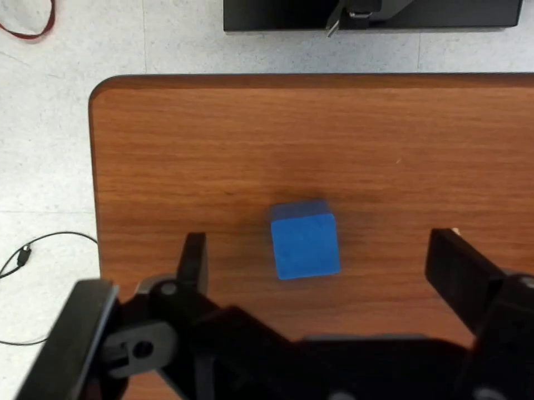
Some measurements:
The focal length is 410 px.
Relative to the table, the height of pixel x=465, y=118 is 0.0 in.
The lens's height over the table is 8.5 in.
